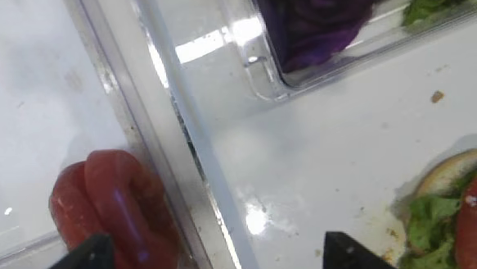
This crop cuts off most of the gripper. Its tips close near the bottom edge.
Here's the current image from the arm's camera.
Operator: How far forward of the tool tip is the tomato slice seen at (461, 245), along the tool axis? Answer in a sentence.
Robot: The forward offset of the tomato slice seen at (461, 245) from the gripper's fingertips along the gripper's axis is 7.9 centimeters.
Operator: Tell me if the tomato slice seen at (461, 245) is further right than the fingers.
Robot: yep
